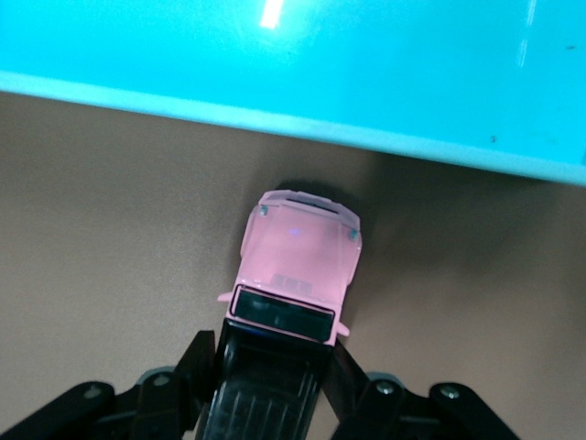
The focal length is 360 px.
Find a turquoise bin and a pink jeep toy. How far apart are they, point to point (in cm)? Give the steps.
Turquoise bin: pixel (471, 82), depth ≈ 16.8 cm
Pink jeep toy: pixel (302, 243), depth ≈ 14.5 cm
Gap across the image ≈ 11.1 cm
Depth gap = 16.8 - 14.5 = 2.3 cm
Distance = √(gap across the image² + depth gap²) = √(11.1² + 2.3²) = 11.3 cm
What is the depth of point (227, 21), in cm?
17.0
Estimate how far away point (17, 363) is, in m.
0.204
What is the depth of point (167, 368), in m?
0.122
